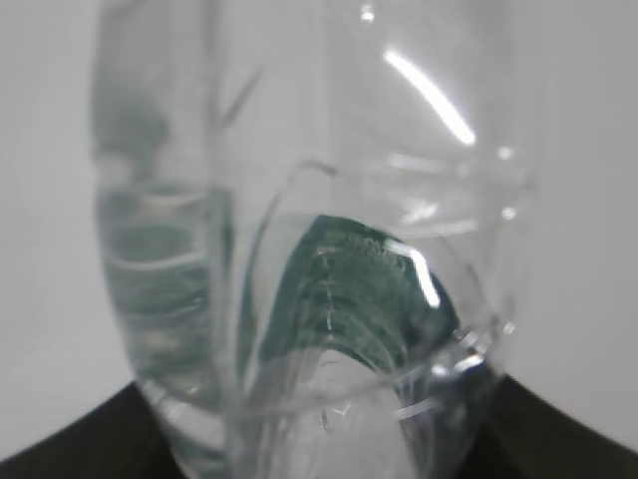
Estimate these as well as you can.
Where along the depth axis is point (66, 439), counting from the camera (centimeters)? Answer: 6.8 centimeters
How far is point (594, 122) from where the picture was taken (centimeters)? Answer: 34.3 centimeters
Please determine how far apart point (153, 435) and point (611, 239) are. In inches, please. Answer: 13.7 inches
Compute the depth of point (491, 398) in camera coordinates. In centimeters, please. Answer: 8.0 centimeters
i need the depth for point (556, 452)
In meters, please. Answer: 0.063 meters
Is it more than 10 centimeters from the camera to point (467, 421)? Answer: nope
